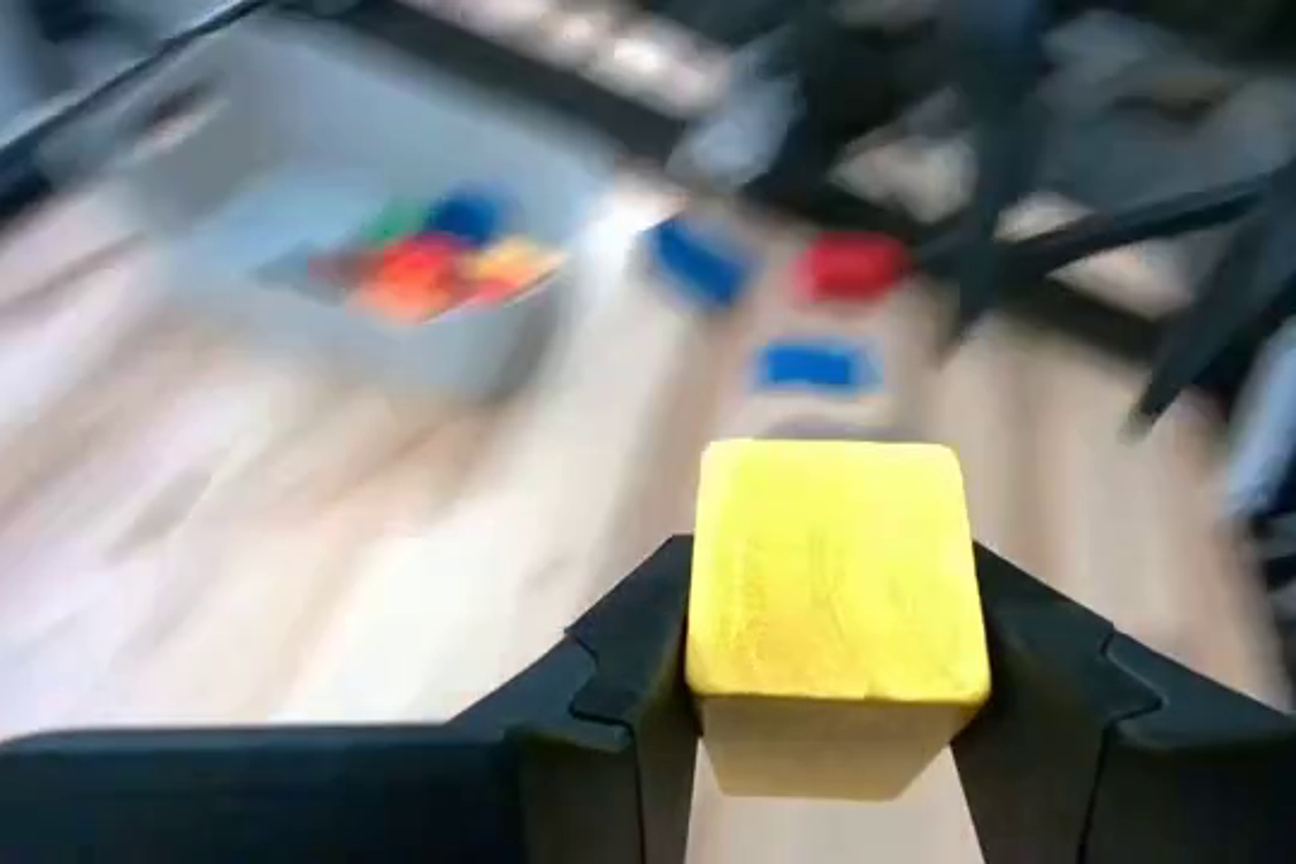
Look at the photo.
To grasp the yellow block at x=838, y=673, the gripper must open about 1in.
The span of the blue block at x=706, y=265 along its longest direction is 3in.
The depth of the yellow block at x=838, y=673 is 3in.
